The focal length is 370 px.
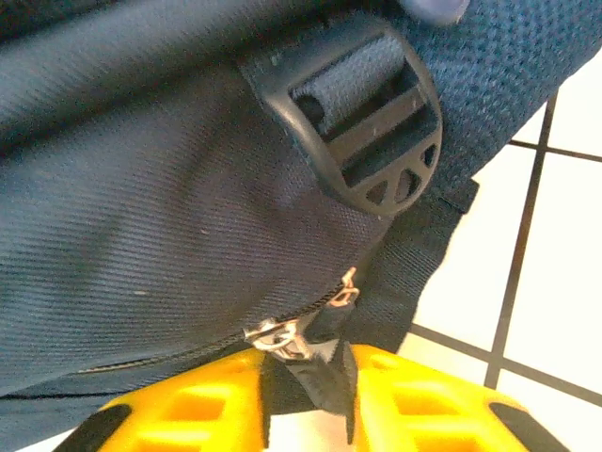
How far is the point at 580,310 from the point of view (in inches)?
5.03

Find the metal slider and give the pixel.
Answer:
[277,336]

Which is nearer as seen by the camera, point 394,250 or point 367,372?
point 367,372

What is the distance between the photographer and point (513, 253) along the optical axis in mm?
142

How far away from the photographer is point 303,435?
0.398 feet

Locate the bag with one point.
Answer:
[141, 235]

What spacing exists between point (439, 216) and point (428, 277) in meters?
0.03

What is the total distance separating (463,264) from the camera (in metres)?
0.14

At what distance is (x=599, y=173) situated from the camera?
0.15 metres

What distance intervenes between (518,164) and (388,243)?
0.07m

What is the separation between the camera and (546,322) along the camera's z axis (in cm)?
12.8

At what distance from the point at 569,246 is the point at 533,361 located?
4.9cm

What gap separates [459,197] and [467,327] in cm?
5.5

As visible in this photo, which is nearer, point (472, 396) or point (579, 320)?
point (472, 396)

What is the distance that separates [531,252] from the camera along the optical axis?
0.464ft

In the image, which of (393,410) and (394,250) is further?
(394,250)

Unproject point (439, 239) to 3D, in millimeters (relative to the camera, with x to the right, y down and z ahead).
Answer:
(56, 4, 149)

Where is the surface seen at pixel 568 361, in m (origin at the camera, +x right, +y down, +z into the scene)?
(0.088, 0.043, 0.120)

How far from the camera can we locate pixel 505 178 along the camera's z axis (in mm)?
161

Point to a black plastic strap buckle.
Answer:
[362, 123]
